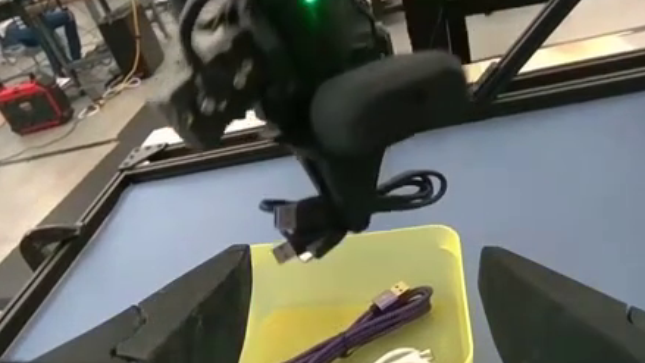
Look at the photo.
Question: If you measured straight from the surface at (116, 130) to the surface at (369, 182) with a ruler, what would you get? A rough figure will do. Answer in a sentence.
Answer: In the real scene, the surface at (116, 130) and the surface at (369, 182) are separated by 135 in, point to point.

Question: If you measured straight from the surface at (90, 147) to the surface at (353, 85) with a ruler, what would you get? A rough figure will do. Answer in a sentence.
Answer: In the real scene, the surface at (90, 147) and the surface at (353, 85) are separated by 135 in, point to point.

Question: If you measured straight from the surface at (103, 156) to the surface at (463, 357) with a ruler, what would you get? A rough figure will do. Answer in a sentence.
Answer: In the real scene, the surface at (103, 156) and the surface at (463, 357) are separated by 122 in, point to point.

